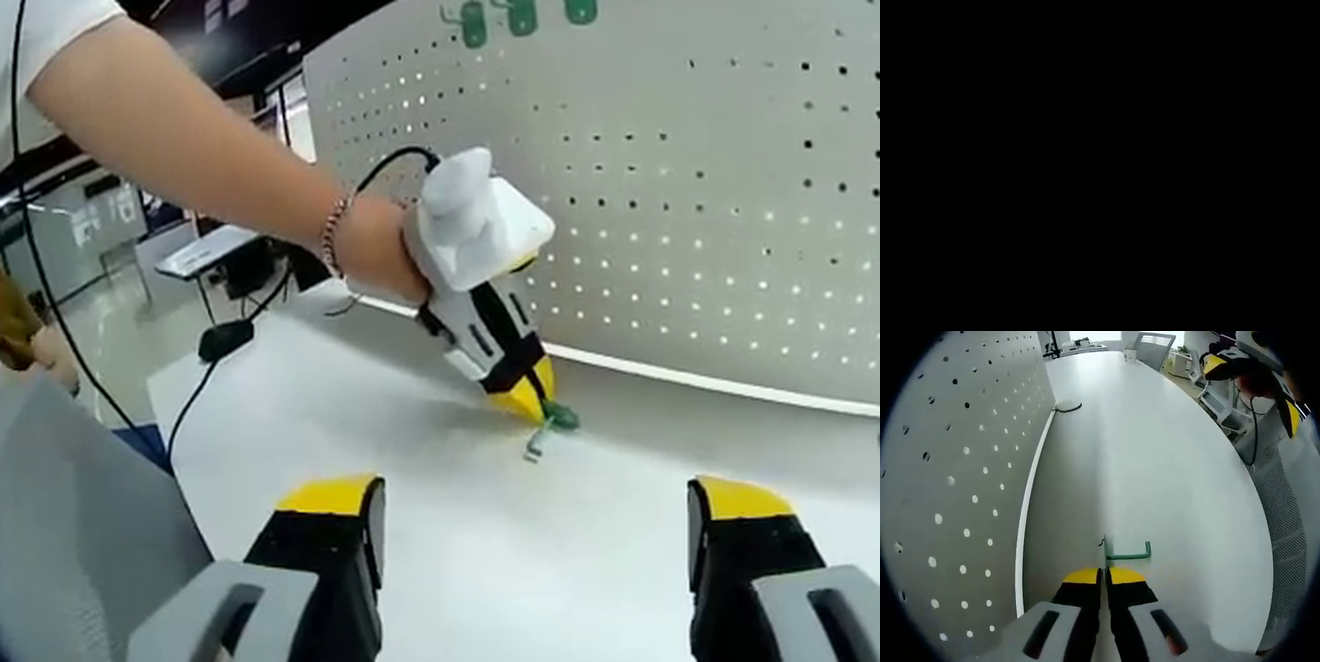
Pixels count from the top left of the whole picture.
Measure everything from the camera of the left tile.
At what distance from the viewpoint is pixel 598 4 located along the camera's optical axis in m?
0.210

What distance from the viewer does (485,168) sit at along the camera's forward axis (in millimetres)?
221

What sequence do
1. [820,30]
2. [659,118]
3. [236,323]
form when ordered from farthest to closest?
[236,323], [659,118], [820,30]

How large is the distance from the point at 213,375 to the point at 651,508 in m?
0.538

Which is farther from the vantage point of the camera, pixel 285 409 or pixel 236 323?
pixel 236 323

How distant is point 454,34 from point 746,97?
0.253 meters

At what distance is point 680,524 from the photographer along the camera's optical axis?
0.665 ft

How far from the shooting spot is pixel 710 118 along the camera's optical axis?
20.1cm

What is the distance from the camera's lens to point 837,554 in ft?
0.424

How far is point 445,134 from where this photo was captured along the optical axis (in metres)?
0.367

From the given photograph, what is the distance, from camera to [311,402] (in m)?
0.416

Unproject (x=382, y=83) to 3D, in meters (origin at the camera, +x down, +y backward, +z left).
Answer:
(-0.262, -0.393, 0.075)

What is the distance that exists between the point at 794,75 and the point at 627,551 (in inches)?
12.18

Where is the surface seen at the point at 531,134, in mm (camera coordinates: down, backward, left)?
(-158, -304, -70)

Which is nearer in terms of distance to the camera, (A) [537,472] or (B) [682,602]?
(B) [682,602]

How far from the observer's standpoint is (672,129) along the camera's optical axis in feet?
0.732

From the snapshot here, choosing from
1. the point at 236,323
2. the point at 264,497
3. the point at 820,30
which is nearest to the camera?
the point at 820,30

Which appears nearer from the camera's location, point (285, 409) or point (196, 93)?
point (196, 93)

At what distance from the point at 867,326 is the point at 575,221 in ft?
0.823

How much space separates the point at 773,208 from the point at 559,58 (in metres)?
0.192

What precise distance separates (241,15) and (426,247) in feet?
2.477

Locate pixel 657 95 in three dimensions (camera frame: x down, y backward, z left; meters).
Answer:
(-0.158, -0.218, -0.140)

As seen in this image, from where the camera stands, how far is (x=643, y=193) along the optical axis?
0.262 meters
